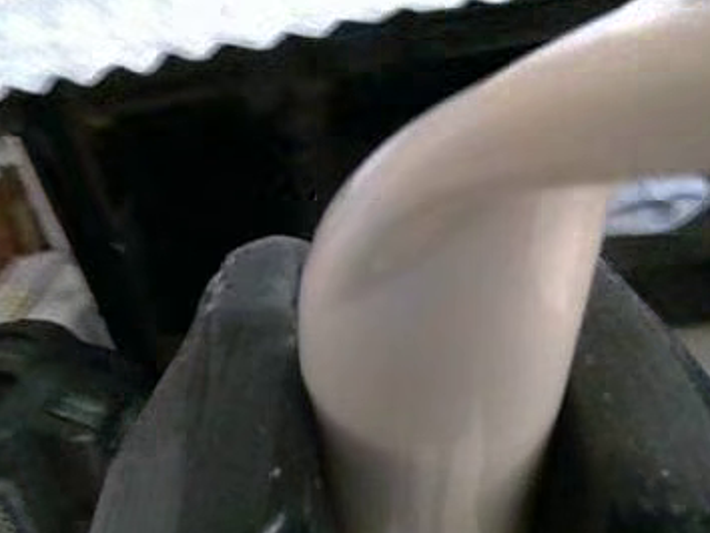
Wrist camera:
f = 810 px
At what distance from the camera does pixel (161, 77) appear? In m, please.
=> 0.769 metres.
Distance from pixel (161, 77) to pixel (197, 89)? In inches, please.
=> 1.4 inches.
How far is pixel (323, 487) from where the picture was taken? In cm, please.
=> 6.8 centimetres.
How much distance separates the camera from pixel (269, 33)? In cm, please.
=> 74.1 centimetres.
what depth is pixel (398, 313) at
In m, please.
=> 0.058 metres.
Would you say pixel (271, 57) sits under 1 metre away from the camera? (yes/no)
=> Yes.
